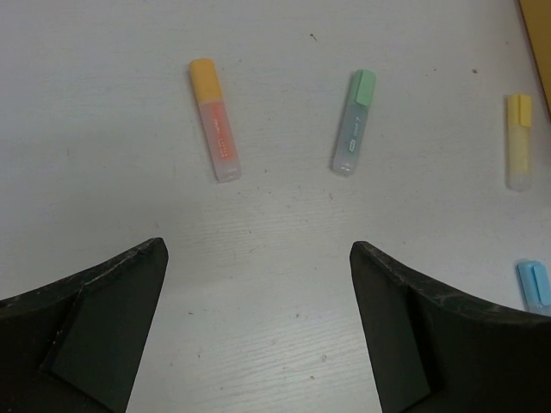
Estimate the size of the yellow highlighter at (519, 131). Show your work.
Real size ~ 11.5 cm
Opposite edges: (519, 94), (519, 191)
Size in the image = 191 - 94 = 97 px
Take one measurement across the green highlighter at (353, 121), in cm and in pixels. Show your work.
Real size ~ 2.5 cm
Opposite edges: (342, 119), (365, 125)
Size in the image = sqrt((365 - 342)**2 + (125 - 119)**2) = 24 px
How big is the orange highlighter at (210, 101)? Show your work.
Real size ~ 11.6 cm
Opposite edges: (200, 59), (230, 180)
Size in the image = sqrt((230 - 200)**2 + (180 - 59)**2) = 125 px
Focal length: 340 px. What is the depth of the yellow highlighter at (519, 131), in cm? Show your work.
Depth = focal length * real size / size in the image = 340 * 11.5 / 97 = 40.3 cm
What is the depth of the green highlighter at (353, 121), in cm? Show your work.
Depth = focal length * real size / size in the image = 340 * 2.5 / 24 = 35.4 cm
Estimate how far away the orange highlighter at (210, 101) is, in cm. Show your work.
Depth = focal length * real size / size in the image = 340 * 11.6 / 125 = 31.6 cm
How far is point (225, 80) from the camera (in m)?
0.333
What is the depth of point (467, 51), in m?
0.407
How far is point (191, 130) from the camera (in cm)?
31.7
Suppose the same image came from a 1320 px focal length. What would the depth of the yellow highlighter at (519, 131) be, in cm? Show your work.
Depth = focal length * real size / size in the image = 1320 * 11.5 / 97 = 156.5 cm
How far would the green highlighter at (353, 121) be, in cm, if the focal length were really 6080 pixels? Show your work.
Depth = focal length * real size / size in the image = 6080 * 2.5 / 24 = 633.3 cm
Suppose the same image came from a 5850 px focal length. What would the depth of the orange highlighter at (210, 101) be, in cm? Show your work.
Depth = focal length * real size / size in the image = 5850 * 11.6 / 125 = 542.9 cm
